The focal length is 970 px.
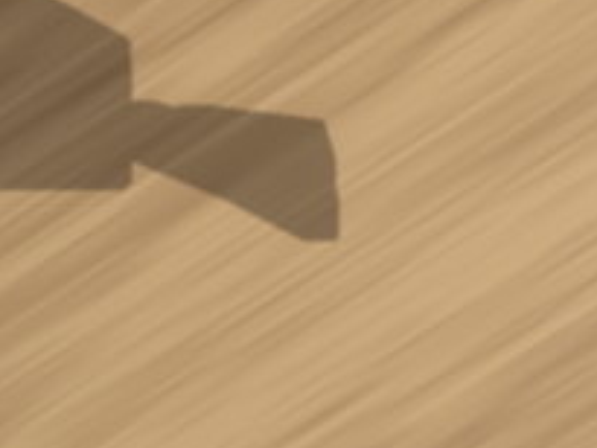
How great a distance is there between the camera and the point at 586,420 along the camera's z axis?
10.11 inches

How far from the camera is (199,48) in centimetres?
26.6

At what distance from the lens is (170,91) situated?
0.268 meters

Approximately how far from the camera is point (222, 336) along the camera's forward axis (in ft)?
0.889

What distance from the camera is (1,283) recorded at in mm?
280

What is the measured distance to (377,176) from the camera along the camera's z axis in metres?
0.261

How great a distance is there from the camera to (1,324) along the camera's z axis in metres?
0.281

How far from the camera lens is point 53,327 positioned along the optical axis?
278 millimetres
